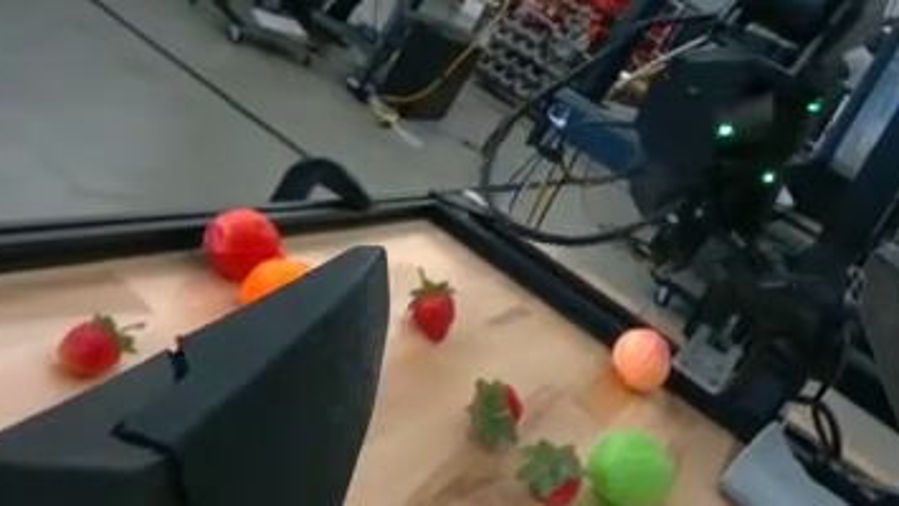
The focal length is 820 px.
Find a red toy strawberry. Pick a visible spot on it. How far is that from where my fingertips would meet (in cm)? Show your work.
Where the fingertips would meet: pixel (632, 284), depth ≈ 11.0 cm
Red toy strawberry: pixel (553, 471), depth ≈ 49.3 cm
Forward = object depth − fingertip depth = 49.3 − 11.0 = 38.3 cm
Right of the fingertips ≈ -1.2 cm
Down from the fingertips ≈ 18.1 cm
Total distance = √(forward² + right² + down²) = √(38.3² + (-1.2)² + 18.1²) = 42.4 cm
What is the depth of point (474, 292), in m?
0.73
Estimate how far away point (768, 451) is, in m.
0.67
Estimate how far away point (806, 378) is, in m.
0.74
